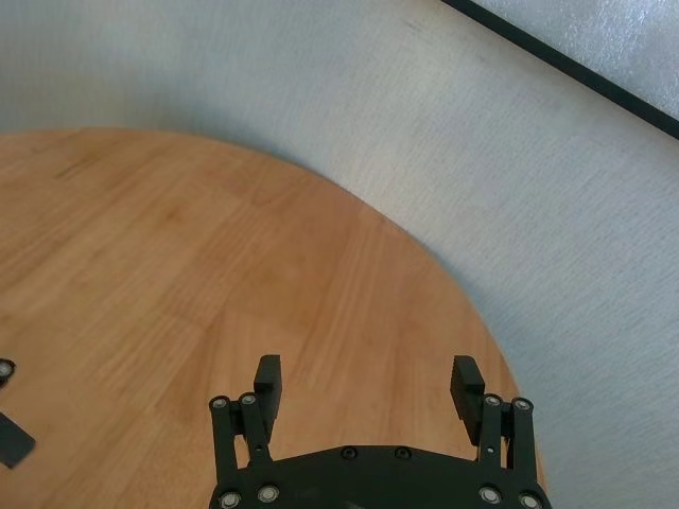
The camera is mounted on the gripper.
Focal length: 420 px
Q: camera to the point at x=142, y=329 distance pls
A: 31.0 cm
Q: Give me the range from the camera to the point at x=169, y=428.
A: 27.0 cm
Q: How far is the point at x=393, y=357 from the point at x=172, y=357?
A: 18.8 cm
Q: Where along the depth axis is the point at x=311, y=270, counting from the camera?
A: 42.0 cm
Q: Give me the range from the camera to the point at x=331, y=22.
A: 45.4 cm
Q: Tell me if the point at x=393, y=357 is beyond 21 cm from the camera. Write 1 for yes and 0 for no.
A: 1
